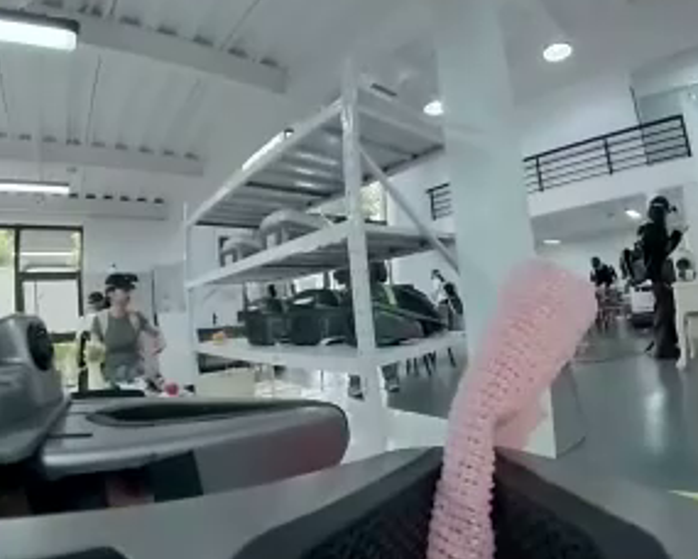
Q: distance from camera to the spot at pixel [194, 199]? No need to be exact. Answer in a sentence.
A: That's 17 ft.
Q: I want to know how far the spot at pixel [153, 216] is from the camera. No need to be exact. Answer in a sentence.
A: The spot at pixel [153, 216] sits about 18 ft away.
Q: I'd like the distance from the camera to the spot at pixel [579, 373]. No need to be exact. Tell me briefly.
A: Somewhere near 9 ft.
Q: Compare the depth of the spot at pixel [417, 273] and the spot at pixel [133, 216]; which is closer to the camera? Tell me briefly.
A: the spot at pixel [133, 216]
